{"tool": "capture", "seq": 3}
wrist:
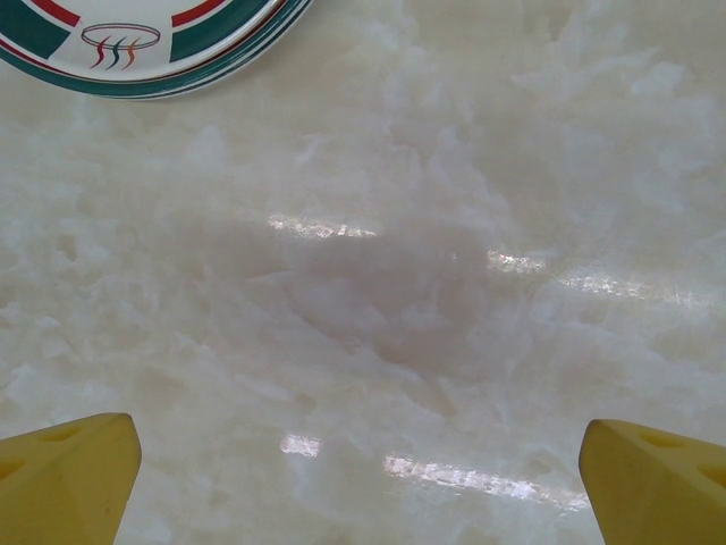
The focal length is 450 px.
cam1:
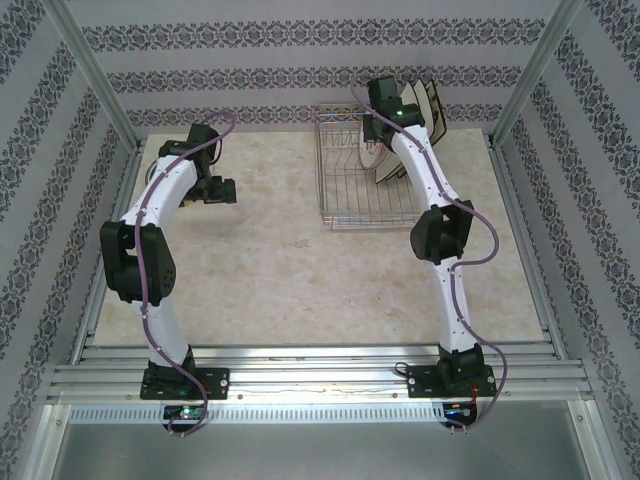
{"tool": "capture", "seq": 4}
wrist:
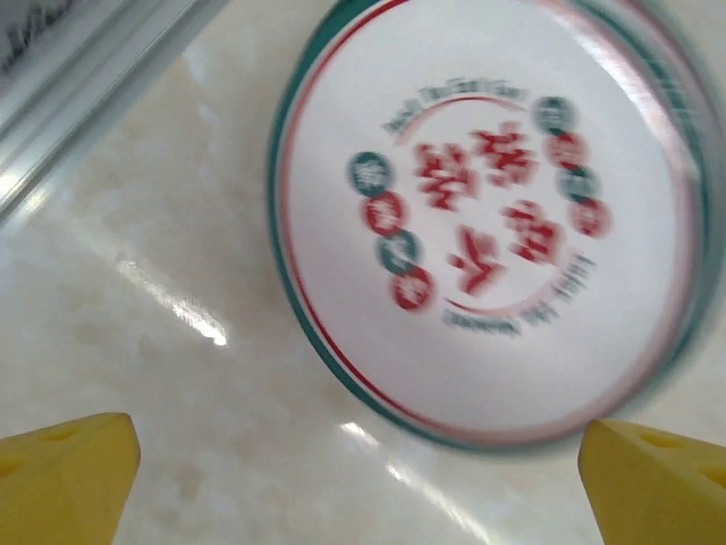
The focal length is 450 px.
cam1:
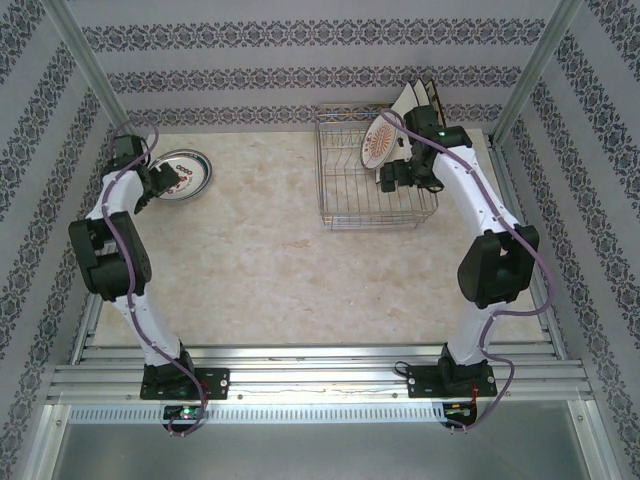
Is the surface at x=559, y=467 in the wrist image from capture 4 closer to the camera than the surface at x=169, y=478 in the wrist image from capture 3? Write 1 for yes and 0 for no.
1

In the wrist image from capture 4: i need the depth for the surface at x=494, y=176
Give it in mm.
173

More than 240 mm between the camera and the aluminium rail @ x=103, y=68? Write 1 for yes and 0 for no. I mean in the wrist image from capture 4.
0

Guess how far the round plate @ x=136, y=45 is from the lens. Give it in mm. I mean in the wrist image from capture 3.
190

